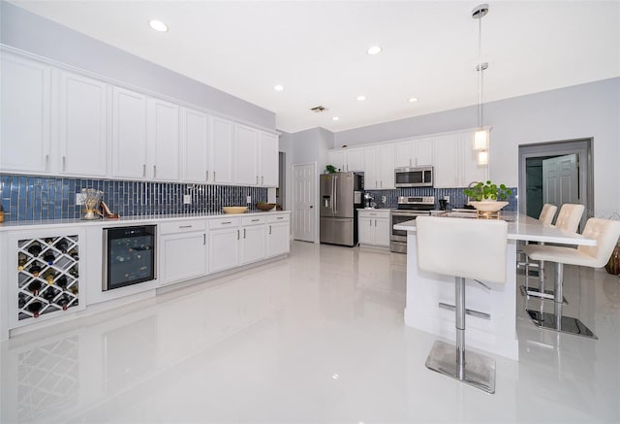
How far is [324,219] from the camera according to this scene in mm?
6250

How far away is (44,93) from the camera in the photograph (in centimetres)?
240

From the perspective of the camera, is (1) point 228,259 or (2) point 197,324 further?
(1) point 228,259

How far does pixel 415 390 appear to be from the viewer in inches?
58.6

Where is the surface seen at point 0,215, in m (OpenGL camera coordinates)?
(-2.65, -0.03, -2.19)

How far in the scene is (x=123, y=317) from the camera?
94.0 inches

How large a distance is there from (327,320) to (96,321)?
209 centimetres

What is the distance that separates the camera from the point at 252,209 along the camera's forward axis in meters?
4.98

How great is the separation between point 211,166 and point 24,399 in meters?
3.01

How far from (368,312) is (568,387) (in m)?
1.39

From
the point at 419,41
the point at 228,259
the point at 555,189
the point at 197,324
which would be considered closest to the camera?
the point at 197,324

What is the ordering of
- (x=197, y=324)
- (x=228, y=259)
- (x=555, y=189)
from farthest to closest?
(x=555, y=189)
(x=228, y=259)
(x=197, y=324)

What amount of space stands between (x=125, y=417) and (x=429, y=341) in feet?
6.61

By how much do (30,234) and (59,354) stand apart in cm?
101

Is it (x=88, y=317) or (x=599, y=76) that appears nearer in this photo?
(x=88, y=317)

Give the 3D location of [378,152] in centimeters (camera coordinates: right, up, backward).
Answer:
(156, 135, -583)

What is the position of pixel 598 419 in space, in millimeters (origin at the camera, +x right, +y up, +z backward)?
(1442, -1037, -1280)

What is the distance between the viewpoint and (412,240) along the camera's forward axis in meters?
2.23

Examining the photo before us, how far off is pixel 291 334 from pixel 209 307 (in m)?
1.01

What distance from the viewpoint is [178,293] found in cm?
302

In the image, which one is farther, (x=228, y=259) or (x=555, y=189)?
(x=555, y=189)

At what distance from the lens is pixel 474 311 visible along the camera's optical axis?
188 cm

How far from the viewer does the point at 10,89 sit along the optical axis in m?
2.24
